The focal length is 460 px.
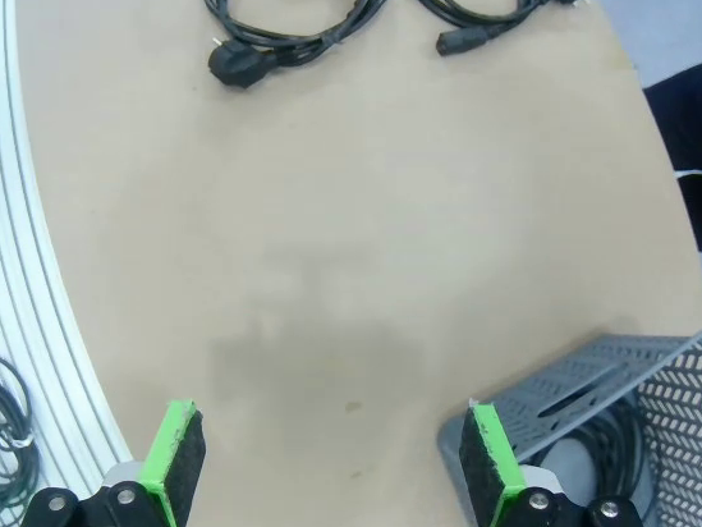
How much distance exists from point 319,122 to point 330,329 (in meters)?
0.167

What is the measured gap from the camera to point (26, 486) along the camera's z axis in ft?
1.424

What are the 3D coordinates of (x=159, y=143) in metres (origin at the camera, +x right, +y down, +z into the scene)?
(-0.157, -0.099, 0.351)

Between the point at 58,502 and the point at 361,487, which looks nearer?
the point at 58,502

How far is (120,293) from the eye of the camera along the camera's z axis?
34.1 cm

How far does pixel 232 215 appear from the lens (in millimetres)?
355

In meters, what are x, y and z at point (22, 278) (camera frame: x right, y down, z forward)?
(-0.394, 0.012, 0.459)

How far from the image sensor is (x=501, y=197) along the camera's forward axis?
38.3cm

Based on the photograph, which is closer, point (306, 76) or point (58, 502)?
point (58, 502)

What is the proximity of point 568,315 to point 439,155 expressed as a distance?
18.3 centimetres

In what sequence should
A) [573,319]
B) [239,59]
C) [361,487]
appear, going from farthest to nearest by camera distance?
[573,319]
[361,487]
[239,59]

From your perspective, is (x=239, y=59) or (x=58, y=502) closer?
(x=58, y=502)

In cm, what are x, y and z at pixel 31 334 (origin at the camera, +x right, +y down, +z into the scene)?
(-38.2, 7.9, 45.8)

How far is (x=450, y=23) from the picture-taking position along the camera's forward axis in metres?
0.386

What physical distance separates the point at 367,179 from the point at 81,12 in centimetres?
32.5

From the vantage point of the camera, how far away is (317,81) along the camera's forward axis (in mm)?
369

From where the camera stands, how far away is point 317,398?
1.166ft

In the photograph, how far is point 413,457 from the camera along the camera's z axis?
0.362 m

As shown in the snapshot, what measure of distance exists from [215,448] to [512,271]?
0.943 feet

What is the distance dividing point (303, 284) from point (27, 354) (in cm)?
37.6

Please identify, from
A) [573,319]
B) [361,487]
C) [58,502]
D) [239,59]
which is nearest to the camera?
[58,502]

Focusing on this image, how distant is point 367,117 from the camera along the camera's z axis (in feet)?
1.222

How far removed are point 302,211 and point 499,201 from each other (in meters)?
0.166
